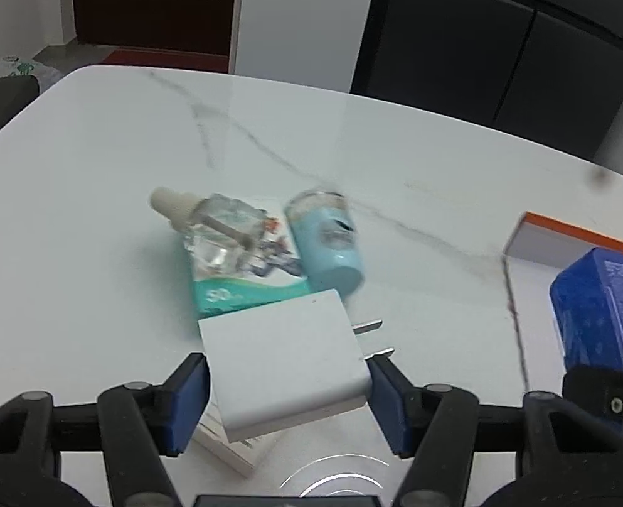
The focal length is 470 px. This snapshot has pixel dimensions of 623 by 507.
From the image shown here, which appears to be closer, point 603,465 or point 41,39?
point 603,465

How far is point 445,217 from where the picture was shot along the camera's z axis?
0.414 meters

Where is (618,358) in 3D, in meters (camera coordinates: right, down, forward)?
(0.117, 0.039, 0.147)

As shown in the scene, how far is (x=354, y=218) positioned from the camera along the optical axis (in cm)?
39.0

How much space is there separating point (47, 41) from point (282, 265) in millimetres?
2360

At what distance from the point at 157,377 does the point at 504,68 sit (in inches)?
51.06

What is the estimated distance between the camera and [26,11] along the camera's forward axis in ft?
5.481

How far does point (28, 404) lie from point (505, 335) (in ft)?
1.058

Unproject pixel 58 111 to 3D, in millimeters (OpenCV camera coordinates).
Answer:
(-270, -154, 436)

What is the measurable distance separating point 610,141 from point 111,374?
1.636 meters

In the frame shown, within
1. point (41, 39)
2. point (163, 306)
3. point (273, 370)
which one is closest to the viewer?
point (273, 370)

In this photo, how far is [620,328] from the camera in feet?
0.502

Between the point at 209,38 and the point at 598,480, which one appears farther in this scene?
the point at 209,38

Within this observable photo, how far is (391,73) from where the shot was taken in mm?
1272

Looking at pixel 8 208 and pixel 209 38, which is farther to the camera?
pixel 209 38

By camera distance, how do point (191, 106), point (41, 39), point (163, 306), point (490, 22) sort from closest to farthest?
point (163, 306)
point (191, 106)
point (490, 22)
point (41, 39)

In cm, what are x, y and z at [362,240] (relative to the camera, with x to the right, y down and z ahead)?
(4.1, -1.0, 37.3)

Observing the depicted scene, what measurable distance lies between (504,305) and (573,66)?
117.8cm

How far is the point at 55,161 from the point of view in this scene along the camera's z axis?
14.95 inches

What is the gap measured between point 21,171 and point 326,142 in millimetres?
298

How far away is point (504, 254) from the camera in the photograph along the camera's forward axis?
1.279 feet

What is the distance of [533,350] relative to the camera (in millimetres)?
320

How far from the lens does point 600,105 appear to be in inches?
48.33
